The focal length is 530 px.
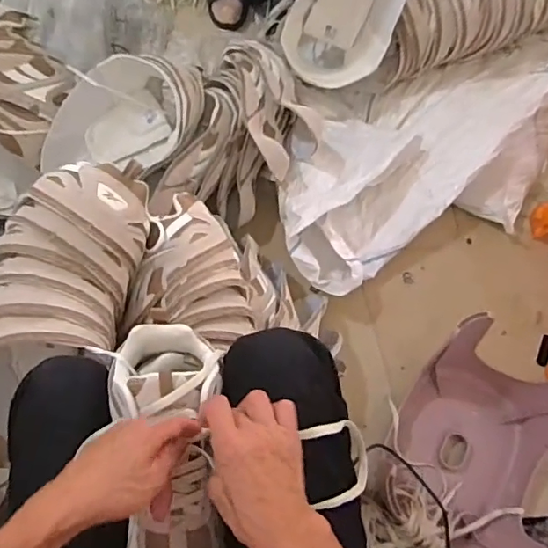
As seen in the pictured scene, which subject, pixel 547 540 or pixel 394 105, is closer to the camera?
pixel 547 540

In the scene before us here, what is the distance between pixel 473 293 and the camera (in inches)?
39.68

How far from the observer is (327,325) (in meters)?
0.96

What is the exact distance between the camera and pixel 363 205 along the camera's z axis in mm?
1014

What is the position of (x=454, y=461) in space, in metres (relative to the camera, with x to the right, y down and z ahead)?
(0.290, 0.309, 0.880)

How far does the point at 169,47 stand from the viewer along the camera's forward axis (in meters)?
1.13

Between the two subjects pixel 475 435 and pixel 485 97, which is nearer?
pixel 475 435

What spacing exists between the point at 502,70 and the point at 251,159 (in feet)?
1.68

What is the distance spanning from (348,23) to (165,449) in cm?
84.2

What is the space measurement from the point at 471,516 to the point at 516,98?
709 millimetres

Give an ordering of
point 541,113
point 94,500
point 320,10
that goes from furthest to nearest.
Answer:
point 541,113
point 320,10
point 94,500

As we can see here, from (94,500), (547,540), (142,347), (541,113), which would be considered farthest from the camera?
(541,113)

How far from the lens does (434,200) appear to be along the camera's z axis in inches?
38.46

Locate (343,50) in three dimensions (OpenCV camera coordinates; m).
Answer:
(0.121, -0.405, 1.040)

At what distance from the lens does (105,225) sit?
584 millimetres

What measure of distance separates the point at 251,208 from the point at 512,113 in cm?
47.8

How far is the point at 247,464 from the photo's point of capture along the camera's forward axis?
380mm

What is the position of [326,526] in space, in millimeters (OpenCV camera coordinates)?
(38, 186, 380)

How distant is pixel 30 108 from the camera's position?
34.32 inches

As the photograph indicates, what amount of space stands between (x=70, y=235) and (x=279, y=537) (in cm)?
39.0

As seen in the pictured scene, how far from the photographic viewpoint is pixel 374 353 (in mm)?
943

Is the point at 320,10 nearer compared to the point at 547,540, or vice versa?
the point at 547,540

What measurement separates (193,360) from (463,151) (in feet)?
2.23
